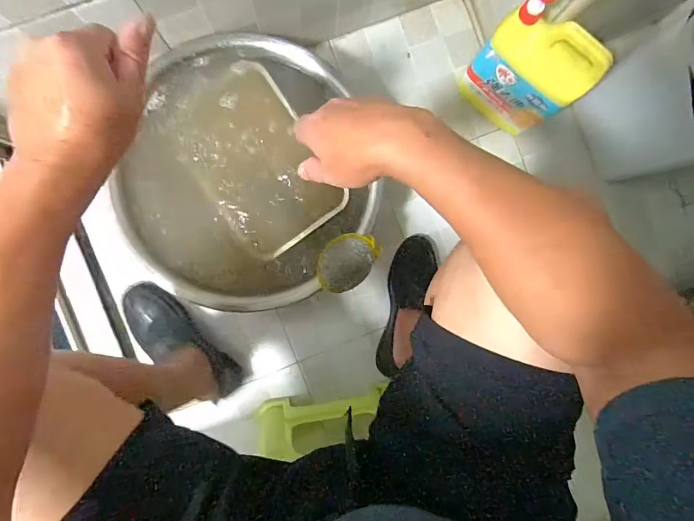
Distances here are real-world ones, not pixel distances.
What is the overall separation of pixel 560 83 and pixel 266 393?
2.509 feet

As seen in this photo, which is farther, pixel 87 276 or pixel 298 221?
pixel 87 276

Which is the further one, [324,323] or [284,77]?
[324,323]

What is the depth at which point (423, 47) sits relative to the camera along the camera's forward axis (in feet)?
2.716

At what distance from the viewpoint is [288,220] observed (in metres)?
0.690

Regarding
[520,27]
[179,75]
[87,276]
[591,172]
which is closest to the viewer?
[520,27]

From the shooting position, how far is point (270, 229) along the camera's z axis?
0.692 metres

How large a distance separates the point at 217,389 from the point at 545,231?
65.2 cm

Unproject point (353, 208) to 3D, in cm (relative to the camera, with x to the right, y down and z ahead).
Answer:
(1.1, -9.0, 68.8)

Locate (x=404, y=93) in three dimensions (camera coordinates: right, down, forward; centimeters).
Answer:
(12.3, -35.8, 84.9)

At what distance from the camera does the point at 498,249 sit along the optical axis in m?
0.287

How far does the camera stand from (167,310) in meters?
0.773

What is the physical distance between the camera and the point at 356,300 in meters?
0.813

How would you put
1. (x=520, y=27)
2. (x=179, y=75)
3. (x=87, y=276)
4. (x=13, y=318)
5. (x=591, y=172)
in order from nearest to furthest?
1. (x=13, y=318)
2. (x=520, y=27)
3. (x=179, y=75)
4. (x=87, y=276)
5. (x=591, y=172)

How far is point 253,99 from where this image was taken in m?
0.678

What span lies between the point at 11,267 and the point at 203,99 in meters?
0.511

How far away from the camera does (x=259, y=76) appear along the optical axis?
67.9 centimetres

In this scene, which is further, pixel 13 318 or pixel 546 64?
pixel 546 64

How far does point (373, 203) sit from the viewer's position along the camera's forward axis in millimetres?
685

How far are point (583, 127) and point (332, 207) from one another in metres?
0.574

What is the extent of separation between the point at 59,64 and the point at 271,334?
610 millimetres

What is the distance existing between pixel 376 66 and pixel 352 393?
2.217 ft

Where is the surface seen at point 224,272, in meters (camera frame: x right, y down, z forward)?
(-0.215, 0.021, 0.697)
